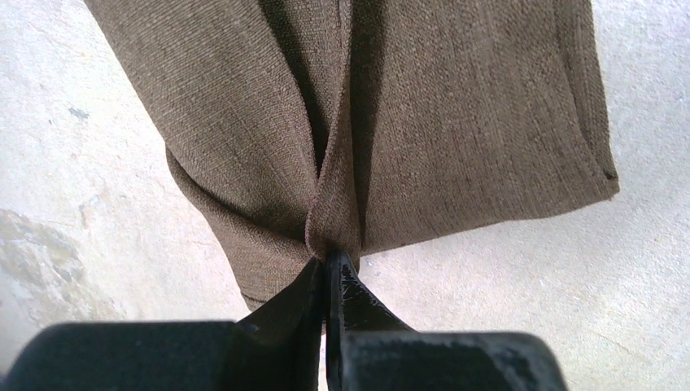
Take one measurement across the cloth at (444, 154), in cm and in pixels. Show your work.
True span ≈ 16.5 cm
Edges: (168, 154), (610, 154)
Apparent span = 610 - 168 = 442 px
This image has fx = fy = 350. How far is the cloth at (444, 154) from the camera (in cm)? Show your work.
Depth = focal length · true span / apparent span = 350 · 16.5 / 442 = 13.1 cm
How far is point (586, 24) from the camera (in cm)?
10.2
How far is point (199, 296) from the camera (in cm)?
21.8
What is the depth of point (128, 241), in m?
0.209
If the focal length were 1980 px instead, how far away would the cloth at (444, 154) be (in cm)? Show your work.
Depth = focal length · true span / apparent span = 1980 · 16.5 / 442 = 73.9 cm
